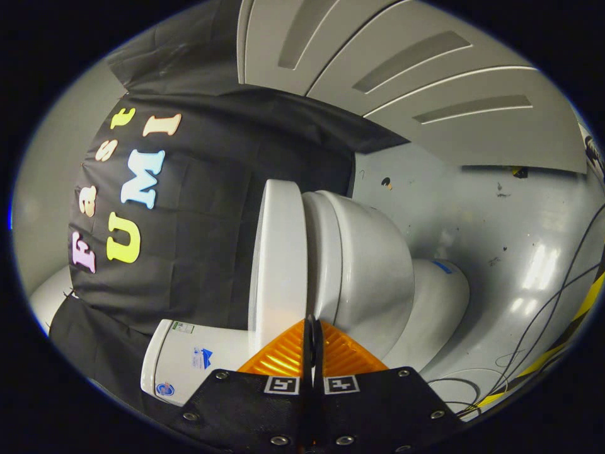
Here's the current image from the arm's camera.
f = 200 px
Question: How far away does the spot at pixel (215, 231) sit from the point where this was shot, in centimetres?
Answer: Roughly 105.5 cm.

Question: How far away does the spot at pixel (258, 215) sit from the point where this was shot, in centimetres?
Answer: About 110.0 cm from the camera.

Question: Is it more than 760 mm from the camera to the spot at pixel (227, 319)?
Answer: yes

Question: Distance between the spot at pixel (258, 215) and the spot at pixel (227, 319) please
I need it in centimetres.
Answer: Roughly 75.6 cm.

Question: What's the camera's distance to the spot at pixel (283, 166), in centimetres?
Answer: Depth: 111.2 cm.

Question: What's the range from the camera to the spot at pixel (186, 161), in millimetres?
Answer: The depth is 991 mm.

